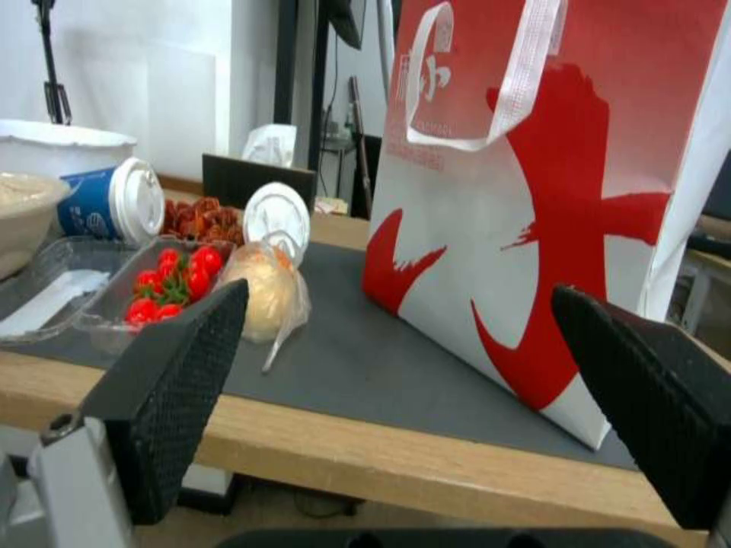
### How far off is the surface at <608, 243> from whoever took this picture in meters?
0.258 metres.

### i need the depth for the surface at <266, 227>
Give it in meters.
0.468 metres.

### i need the depth for the surface at <646, 304>
Give it in meters.
0.252 metres.

### Need depth of the surface at <311, 146> from the camera. Give it in meters.
1.443 metres.

### What's the camera's distance to the food delivery bag @ <547, 191> in meters?
0.283 metres.

